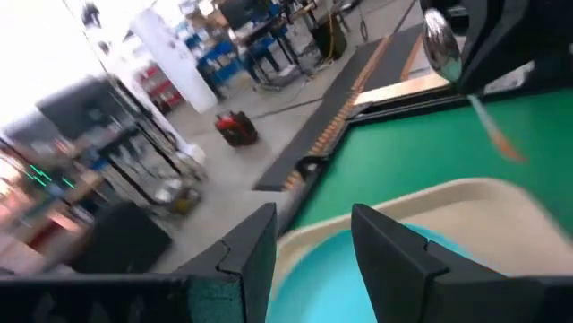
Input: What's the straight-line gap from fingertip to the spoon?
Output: 18.6 cm
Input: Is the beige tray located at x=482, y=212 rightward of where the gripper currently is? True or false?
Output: True
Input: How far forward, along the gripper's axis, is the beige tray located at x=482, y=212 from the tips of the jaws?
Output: 21.1 cm
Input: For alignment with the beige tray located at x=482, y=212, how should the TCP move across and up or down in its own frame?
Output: Right 22.2 cm; down 11.7 cm
